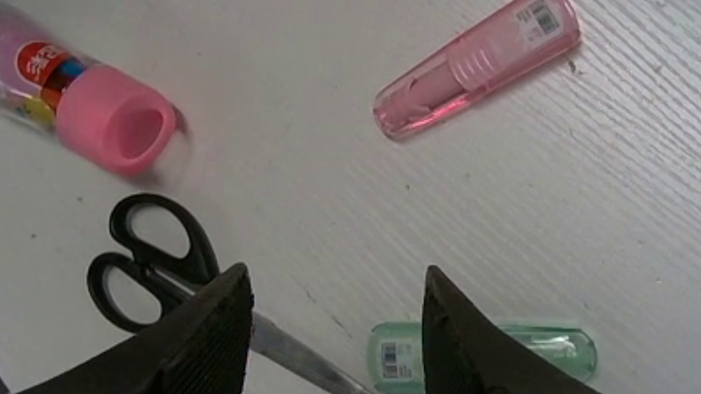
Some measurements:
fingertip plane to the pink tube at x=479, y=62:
12.5 centimetres.
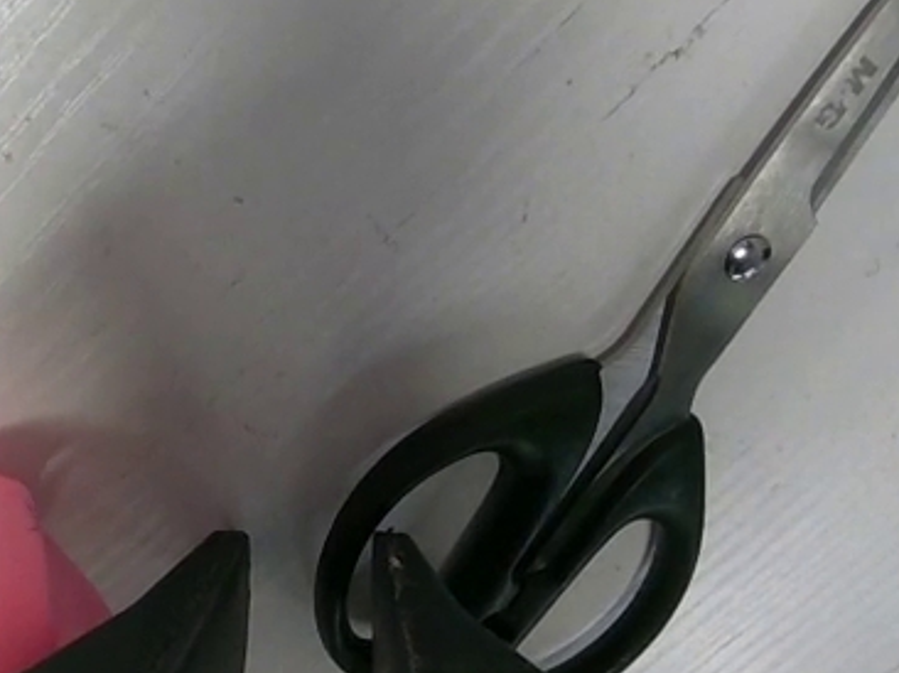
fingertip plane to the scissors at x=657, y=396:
1.8 centimetres.
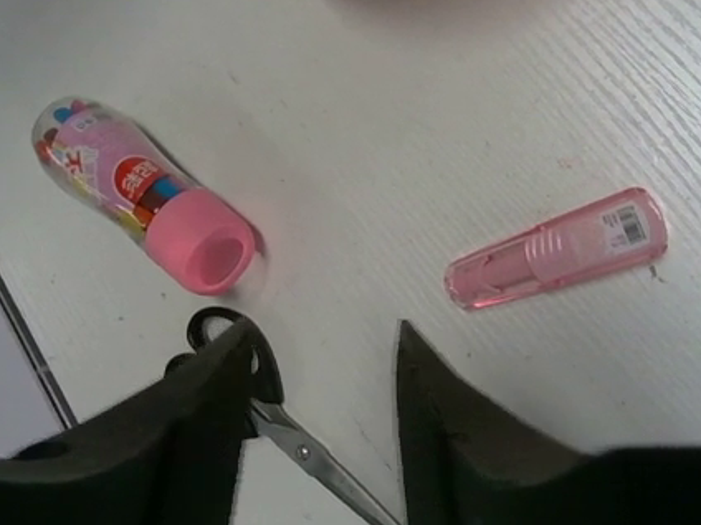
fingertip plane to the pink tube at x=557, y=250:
7.5 centimetres.
